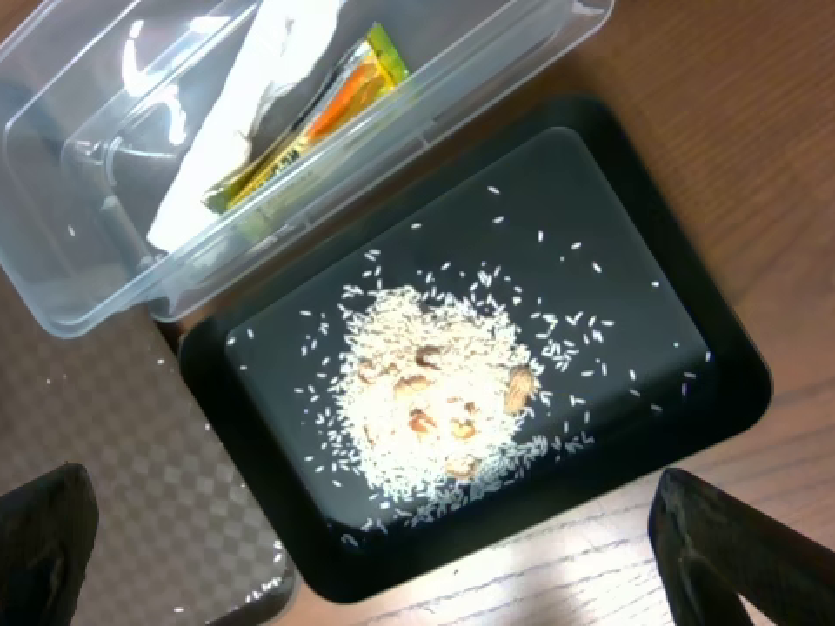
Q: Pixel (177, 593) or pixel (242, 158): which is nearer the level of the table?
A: pixel (177, 593)
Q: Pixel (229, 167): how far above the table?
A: around 2.7cm
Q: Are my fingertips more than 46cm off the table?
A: no
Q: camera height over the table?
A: around 32.7cm
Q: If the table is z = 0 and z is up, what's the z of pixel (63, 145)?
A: around 2.2cm
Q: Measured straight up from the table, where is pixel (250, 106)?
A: around 2.3cm
